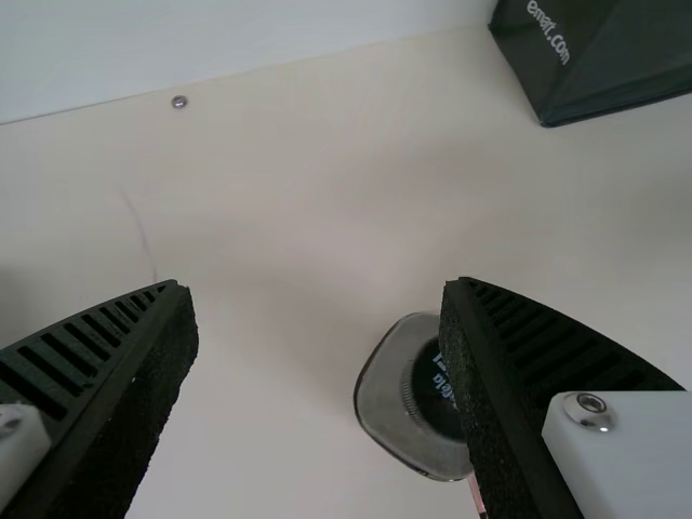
In camera coordinates, the spot at pixel x=347, y=267 has a depth of 13.2 in.
The picture puts the spot at pixel x=426, y=132 at a depth of 14.9 in.
From the camera's viewpoint, the closer of the spot at pixel x=298, y=129 and the spot at pixel x=563, y=366 is the spot at pixel x=563, y=366.
Of the spot at pixel x=243, y=344 and the spot at pixel x=534, y=163, the one sitting further away is the spot at pixel x=534, y=163.
From the viewpoint of this photo, the spot at pixel x=638, y=235 is 13.7 in away.
distance from the spot at pixel x=563, y=366 to the spot at pixel x=638, y=235 is roughly 13.1 in
